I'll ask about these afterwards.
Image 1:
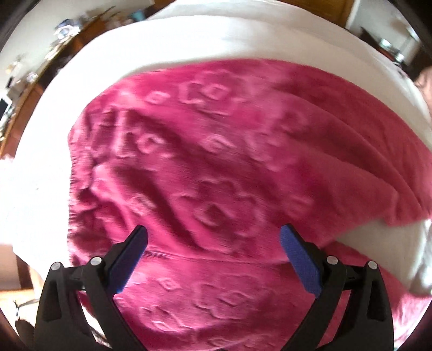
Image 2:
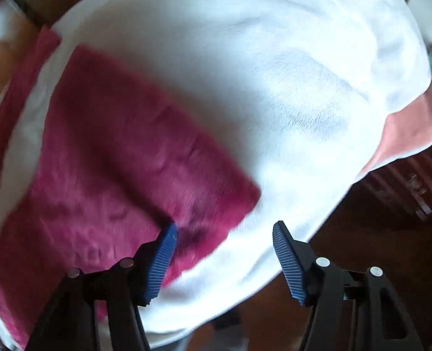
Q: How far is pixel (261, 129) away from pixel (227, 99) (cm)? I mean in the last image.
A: Roughly 3.0 cm.
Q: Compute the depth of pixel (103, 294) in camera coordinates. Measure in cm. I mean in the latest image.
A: It's 6.3 cm away.
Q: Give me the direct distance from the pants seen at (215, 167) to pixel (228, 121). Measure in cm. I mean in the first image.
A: About 5.9 cm, straight-line.
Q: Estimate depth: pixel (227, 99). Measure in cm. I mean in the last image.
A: That's 11.7 cm.
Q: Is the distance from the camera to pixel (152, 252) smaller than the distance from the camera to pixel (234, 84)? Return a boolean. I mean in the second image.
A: True
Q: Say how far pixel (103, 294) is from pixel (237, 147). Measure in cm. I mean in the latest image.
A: I'd say 11.3 cm.
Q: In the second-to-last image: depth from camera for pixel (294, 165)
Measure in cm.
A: I'd say 15.0 cm.
